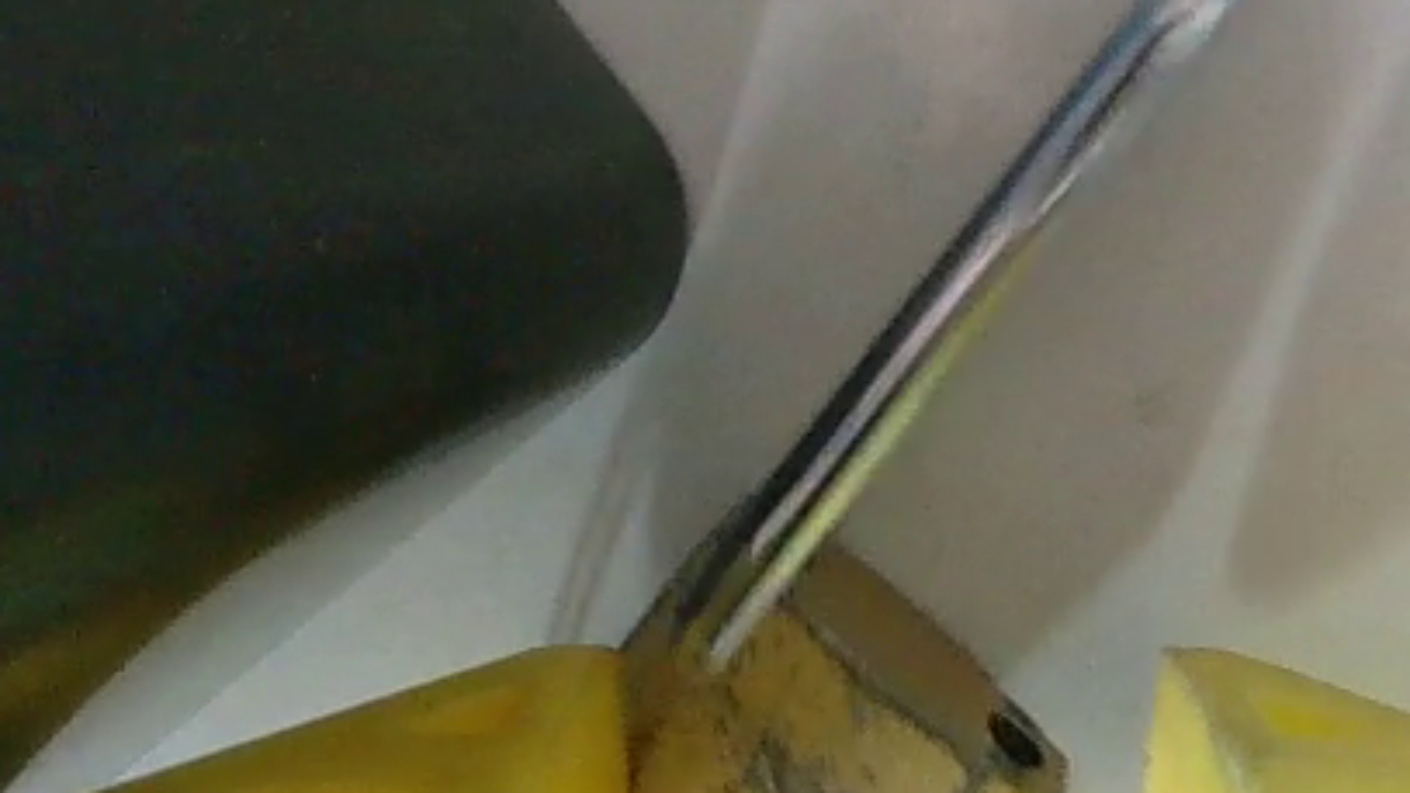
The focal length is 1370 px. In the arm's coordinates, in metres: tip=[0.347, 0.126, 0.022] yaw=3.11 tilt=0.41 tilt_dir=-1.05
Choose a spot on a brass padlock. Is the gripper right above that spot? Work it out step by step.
Brass padlock: pixel (826, 784)
Where the gripper would land: (889, 715)
Gap right in the picture: about -0.003 m
Gap up in the picture: about -0.003 m
Picture right, in the arm's axes = (cos(yaw), sin(yaw)) = (cos(3.11), sin(3.11)) = (-1.000, 0.032)
Picture up, in the arm's axes = (-sin(yaw), cos(yaw)) = (-0.032, -1.000)
Move = gap right * picture right + gap up * picture up = -0.003 * (-1.000, 0.032) + (-0.003) * (-0.032, -1.000) = (0.003, 0.003) m
Target = tip + move = (0.347, 0.126) + (0.003, 0.003) = (0.350, 0.129) m
Distance to move = sqrt(0.003^2 + 0.003^2) = 0.004 m
Lined up (within 0.02 m)? 0.004 < 0.02, so yes
